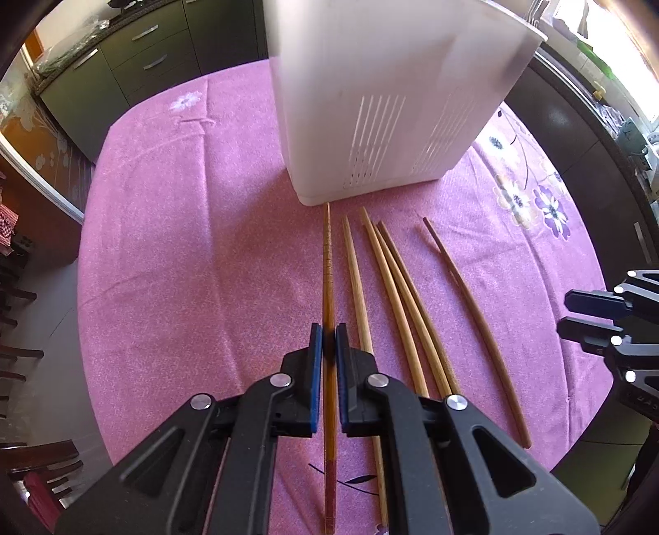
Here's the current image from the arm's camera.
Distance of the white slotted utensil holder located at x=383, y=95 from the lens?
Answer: 3.6 inches
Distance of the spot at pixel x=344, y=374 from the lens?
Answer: 3.3 inches
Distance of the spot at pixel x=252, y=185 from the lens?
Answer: 7.2 inches
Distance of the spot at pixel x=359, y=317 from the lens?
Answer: 6.2 inches
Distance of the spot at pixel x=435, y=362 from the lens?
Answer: 5.8 inches
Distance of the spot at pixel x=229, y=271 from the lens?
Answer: 6.4 inches
